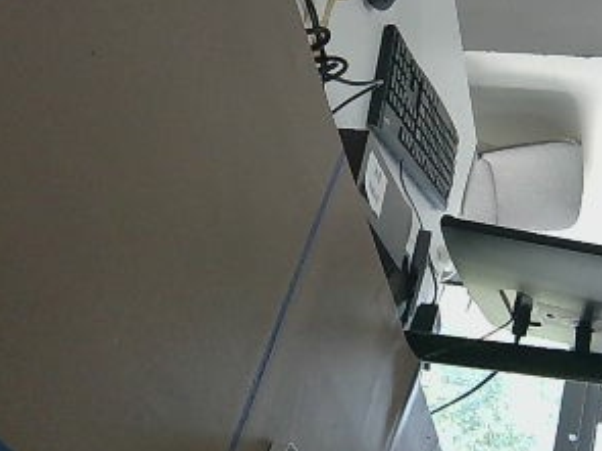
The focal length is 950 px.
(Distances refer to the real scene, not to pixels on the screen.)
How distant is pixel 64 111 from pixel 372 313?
56.2 centimetres

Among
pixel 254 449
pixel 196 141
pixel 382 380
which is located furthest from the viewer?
pixel 382 380

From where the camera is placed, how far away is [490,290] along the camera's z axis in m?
1.25

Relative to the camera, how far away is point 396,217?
3.823ft

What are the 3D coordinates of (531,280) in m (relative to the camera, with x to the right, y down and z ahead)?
(0.283, 0.068, 1.152)

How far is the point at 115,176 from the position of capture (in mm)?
520

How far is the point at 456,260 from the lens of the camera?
46.00 inches

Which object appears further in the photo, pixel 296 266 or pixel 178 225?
pixel 296 266

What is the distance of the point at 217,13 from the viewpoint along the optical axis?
1.993ft

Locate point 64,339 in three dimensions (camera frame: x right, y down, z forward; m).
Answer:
(-0.121, 0.059, 0.495)

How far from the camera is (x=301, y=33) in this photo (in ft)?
2.42

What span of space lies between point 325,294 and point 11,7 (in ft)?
1.54

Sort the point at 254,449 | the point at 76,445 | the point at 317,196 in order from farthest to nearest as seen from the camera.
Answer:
the point at 317,196, the point at 254,449, the point at 76,445

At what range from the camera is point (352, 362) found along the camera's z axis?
0.94m

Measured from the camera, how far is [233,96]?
0.64 metres

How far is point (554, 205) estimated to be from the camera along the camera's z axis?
2.65 meters

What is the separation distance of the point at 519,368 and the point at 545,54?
132.0 cm

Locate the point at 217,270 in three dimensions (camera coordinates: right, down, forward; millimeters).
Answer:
(-56, 30, 647)

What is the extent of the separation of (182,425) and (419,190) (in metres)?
0.91

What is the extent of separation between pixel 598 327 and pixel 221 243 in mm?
767

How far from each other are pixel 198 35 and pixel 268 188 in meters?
0.16

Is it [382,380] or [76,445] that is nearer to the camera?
[76,445]

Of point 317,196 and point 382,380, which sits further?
point 382,380
